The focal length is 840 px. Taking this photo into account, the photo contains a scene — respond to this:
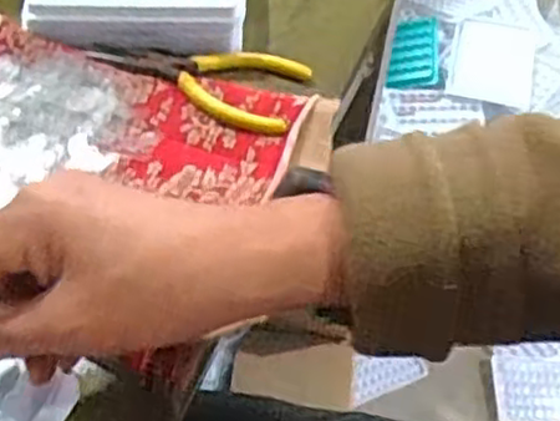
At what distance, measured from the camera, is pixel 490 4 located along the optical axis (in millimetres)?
1046

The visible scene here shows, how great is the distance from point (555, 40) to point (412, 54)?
0.176 m

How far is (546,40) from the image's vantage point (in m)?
1.011

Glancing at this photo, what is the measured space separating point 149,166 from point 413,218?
184mm

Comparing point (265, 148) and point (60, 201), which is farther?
point (265, 148)

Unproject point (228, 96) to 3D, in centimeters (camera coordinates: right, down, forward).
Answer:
(-2.9, -6.3, 46.3)

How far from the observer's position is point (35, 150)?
437 mm

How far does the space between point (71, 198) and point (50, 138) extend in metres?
0.151

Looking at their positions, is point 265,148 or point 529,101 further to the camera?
point 529,101

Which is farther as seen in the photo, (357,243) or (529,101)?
(529,101)

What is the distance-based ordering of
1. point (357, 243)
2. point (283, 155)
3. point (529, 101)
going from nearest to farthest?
point (357, 243) < point (283, 155) < point (529, 101)

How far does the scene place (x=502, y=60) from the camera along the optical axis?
3.272 ft

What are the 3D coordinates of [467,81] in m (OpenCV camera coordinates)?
(0.216, -0.149, 0.976)

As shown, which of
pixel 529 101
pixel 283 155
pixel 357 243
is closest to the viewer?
pixel 357 243

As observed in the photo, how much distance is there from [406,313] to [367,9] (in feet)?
0.928

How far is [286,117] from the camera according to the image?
45.7cm

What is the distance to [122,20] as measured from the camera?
47.6 centimetres

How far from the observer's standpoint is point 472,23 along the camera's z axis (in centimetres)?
101.5

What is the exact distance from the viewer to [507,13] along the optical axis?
1037 mm

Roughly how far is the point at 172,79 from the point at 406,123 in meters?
0.517

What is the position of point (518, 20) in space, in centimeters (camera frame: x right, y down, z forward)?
(28.9, -23.1, 102.7)

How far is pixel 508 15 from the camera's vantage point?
103.3 cm

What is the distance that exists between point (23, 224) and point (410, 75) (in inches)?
29.02
